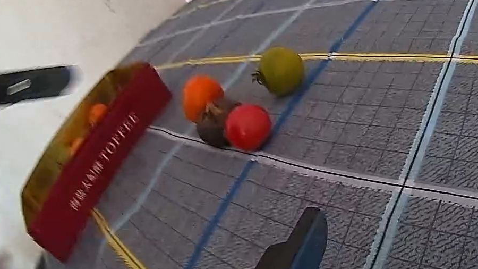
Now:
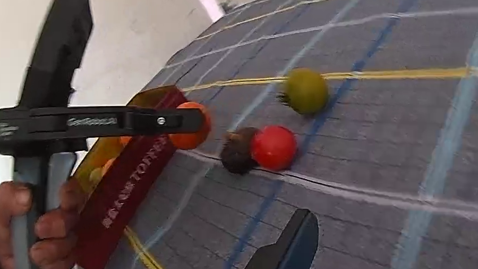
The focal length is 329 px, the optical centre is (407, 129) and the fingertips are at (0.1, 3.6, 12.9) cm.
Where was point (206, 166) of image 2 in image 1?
[176, 145]
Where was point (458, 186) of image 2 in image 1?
[437, 171]
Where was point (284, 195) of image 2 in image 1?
[257, 176]
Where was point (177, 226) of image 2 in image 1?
[146, 208]
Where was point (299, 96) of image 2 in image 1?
[274, 75]
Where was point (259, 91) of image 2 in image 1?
[233, 70]
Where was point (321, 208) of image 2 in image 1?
[296, 190]
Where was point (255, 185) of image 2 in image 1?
[226, 166]
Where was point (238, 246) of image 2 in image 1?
[208, 229]
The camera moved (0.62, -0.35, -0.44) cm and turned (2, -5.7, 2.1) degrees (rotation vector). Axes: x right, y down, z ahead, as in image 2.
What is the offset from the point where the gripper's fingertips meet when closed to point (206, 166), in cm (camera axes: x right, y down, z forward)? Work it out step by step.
Same point in image 1: (176, 145)
Lens distortion: too large to triangulate
Estimated depth ≈ 25.2 cm
Right of the camera ≈ -17.8 cm
Down from the camera ≈ 3.2 cm
Offset = (right, down, depth) − fingertips = (-17.8, 3.2, 25.2) − (0.1, 3.6, 12.9) = (-17.9, -0.4, 12.3) cm
Is that point where the fingertips would close? no
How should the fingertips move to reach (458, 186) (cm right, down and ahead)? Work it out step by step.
Same point in image 1: (437, 171)
Lens distortion: small
With the camera's turn undone = (437, 171) rotated by (-2, 5.7, -2.1) degrees = (472, 182)
Parallax in x = 472 − 458 = 14 px
Pixels from centre = 472 − 407 = 65 px
Depth = (focal length × move right − pixels from centre × move ahead) / parallax = (329 × 0.62 − 65 × (-0.44)) / 14 = (203.98 − (-28.6)) / 14 = 232.58 / 14 = 16.6 cm
Right of the camera = (x − centre x) × depth / focal length = (458 − 407) × 16.6 / 329 = 2.6 cm
Down from the camera = (y − centre y) × depth / focal length = (186 − 129) × 16.6 / 329 = 2.9 cm
Offset = (right, down, depth) − fingertips = (2.6, 2.9, 16.6) − (0.1, 3.6, 12.9) = (2.5, -0.7, 3.7) cm
Is that point where the fingertips would close? no
